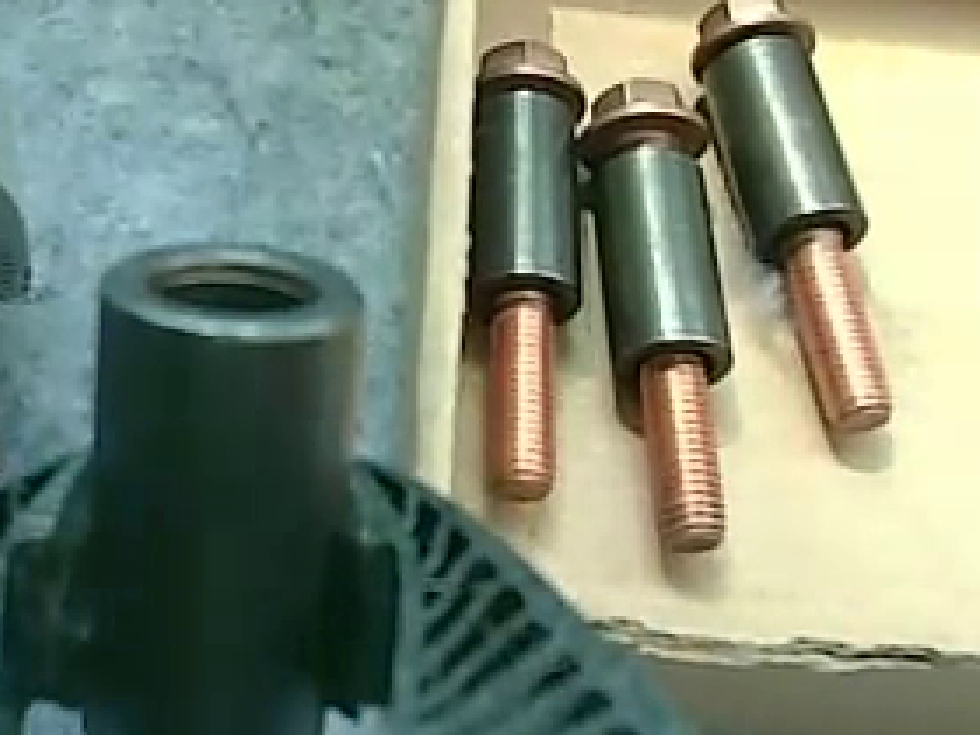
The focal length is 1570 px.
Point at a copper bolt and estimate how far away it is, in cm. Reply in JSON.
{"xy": [827, 299], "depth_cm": 24.0}
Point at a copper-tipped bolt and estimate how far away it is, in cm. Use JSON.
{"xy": [523, 285], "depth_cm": 23.5}
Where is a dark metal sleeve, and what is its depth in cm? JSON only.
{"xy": [764, 92], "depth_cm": 25.4}
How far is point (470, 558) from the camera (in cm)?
10.8
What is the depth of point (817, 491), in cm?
23.4
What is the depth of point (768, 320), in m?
0.25
